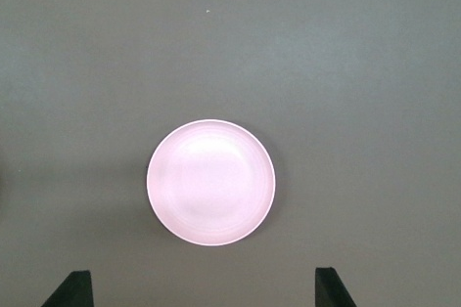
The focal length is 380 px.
What's the distance from the claw tips to the pale pink plate near (210, 181)? Answer: Estimated at 43.2 centimeters.
